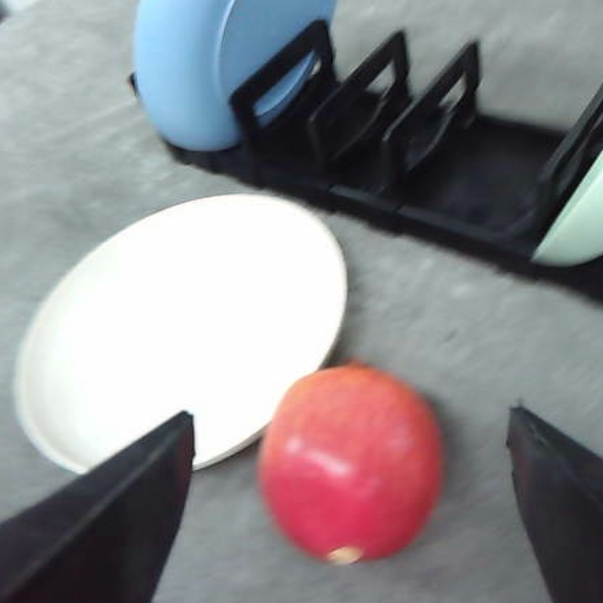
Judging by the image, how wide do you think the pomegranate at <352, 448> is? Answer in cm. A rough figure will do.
Something like 7 centimeters.

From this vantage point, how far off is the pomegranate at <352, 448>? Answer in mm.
Roughly 238 millimeters from the viewpoint.

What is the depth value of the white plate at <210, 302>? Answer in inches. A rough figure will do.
Looks like 16 inches.

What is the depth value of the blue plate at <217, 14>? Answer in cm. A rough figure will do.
It's about 36 centimeters away.

